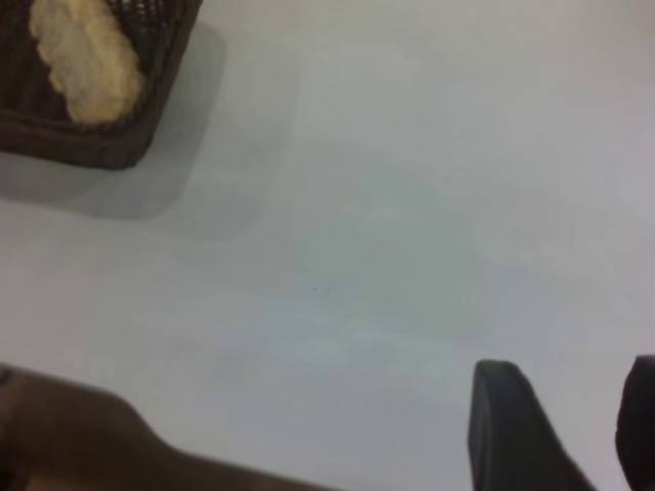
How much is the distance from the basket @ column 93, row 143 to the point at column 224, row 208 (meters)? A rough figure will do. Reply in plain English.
Measured point to point, the basket @ column 93, row 143 and the point at column 224, row 208 are 0.12 m apart.
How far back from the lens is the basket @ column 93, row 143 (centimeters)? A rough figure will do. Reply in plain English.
From the viewpoint of this photo, the basket @ column 93, row 143 is 37 cm away.
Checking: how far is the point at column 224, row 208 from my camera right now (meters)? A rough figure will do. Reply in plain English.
From the viewpoint of this photo, the point at column 224, row 208 is 0.47 m away.
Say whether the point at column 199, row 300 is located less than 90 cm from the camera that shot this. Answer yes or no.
yes
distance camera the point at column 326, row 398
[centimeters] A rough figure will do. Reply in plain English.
The depth of the point at column 326, row 398 is 41 cm.
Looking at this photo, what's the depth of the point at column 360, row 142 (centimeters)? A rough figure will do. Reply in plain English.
The z-distance from the camera to the point at column 360, row 142 is 50 cm.
